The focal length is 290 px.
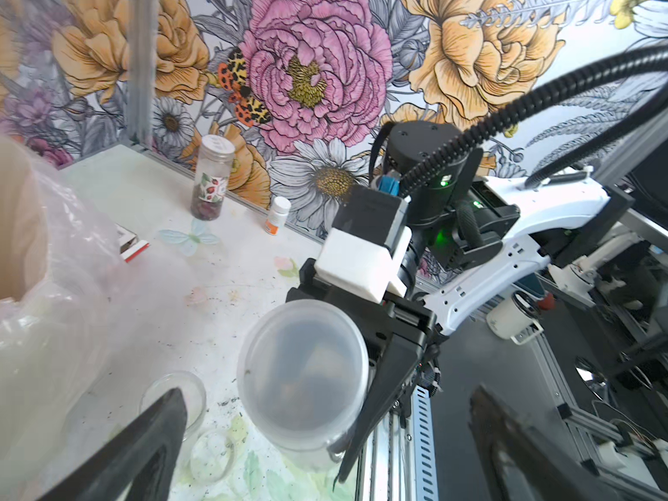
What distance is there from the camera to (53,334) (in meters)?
0.174

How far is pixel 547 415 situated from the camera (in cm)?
69.0

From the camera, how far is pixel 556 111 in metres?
0.576

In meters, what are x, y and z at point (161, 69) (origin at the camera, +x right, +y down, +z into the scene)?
(-0.414, -0.407, 0.680)

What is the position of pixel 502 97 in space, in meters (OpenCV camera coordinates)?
(0.340, -0.290, 0.579)

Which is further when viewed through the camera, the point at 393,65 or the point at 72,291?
the point at 393,65

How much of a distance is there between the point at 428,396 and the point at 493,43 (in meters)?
0.644

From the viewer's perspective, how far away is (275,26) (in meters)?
0.589

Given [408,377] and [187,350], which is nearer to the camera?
[408,377]

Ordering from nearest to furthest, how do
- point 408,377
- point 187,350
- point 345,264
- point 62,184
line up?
point 345,264, point 408,377, point 62,184, point 187,350

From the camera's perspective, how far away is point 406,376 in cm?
17.7

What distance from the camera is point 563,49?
0.527 meters

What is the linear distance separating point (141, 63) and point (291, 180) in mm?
422

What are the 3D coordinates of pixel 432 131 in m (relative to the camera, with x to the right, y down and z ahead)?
(0.074, -0.084, 0.216)

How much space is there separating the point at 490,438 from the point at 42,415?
0.807 feet

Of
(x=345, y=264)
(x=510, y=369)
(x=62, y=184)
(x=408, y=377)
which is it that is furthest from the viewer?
(x=510, y=369)

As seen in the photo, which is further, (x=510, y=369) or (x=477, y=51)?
(x=510, y=369)

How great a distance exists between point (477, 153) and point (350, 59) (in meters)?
0.500

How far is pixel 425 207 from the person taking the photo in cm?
21.5

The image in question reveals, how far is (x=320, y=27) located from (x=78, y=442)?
0.722 meters

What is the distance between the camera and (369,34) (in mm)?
565

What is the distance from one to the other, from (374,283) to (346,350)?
0.030 metres

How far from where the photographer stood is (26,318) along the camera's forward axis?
0.162 metres
